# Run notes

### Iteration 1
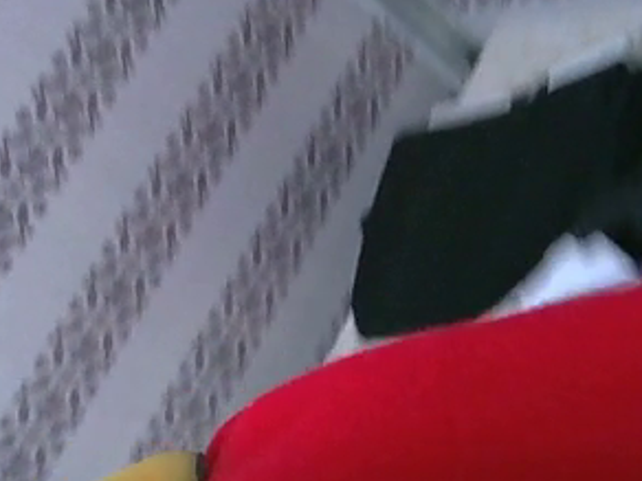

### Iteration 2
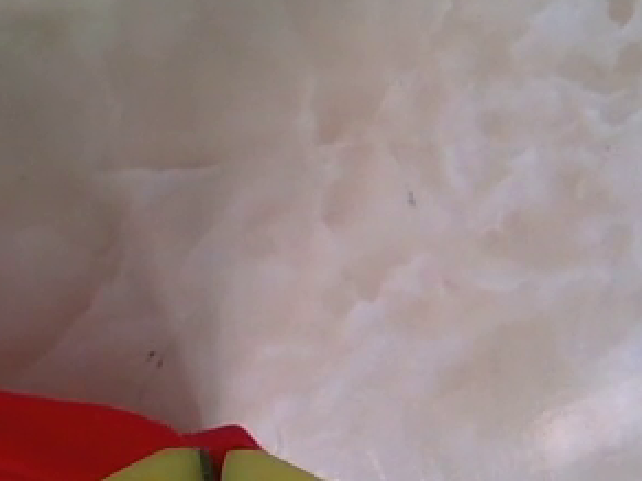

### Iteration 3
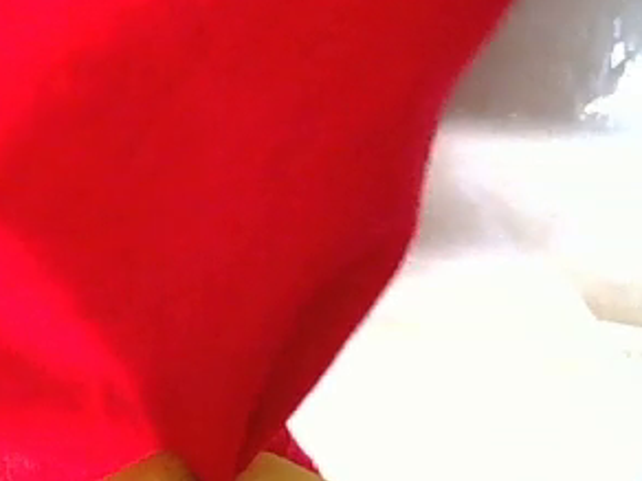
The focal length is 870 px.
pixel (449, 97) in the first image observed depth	100.9 centimetres.
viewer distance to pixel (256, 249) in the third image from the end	88.1 centimetres.
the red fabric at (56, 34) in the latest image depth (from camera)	11.8 centimetres.
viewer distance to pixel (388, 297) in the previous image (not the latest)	18.5 centimetres.
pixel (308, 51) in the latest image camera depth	11.1 centimetres.
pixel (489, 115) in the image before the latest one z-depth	18.5 centimetres.
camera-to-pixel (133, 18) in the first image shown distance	77.9 centimetres.
